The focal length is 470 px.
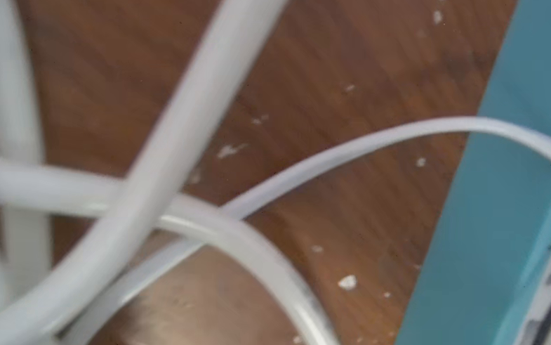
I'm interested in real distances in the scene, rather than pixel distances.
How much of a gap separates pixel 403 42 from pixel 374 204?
0.044 meters

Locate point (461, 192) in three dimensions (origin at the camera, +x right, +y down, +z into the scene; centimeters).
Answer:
(5.7, 0.6, 14.4)

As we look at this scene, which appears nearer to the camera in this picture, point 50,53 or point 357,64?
point 50,53

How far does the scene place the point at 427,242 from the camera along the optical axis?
151mm

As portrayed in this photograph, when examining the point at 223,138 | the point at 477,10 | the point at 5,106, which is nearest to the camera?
the point at 5,106

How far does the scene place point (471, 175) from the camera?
0.142m

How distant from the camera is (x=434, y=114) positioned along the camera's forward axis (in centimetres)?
13.2

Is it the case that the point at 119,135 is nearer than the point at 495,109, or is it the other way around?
the point at 119,135

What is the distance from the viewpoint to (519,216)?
132mm

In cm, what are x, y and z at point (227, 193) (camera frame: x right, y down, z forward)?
(-1.1, 0.5, 11.2)

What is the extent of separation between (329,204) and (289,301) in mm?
27

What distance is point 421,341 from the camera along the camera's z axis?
0.152 m

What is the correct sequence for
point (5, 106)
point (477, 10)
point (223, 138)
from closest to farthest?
point (5, 106) → point (223, 138) → point (477, 10)

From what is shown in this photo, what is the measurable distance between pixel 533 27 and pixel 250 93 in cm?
8.5

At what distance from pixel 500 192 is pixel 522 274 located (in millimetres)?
22

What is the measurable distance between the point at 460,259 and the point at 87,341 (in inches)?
4.15

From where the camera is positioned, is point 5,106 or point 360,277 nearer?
point 5,106

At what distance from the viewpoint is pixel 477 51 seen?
132mm

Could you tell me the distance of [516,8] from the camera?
0.133 m

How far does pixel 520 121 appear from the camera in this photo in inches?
5.18

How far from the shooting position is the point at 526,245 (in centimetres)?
13.0

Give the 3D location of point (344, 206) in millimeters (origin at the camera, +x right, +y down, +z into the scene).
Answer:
(19, 9, 132)

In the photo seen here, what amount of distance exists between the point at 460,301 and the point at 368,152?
0.054m
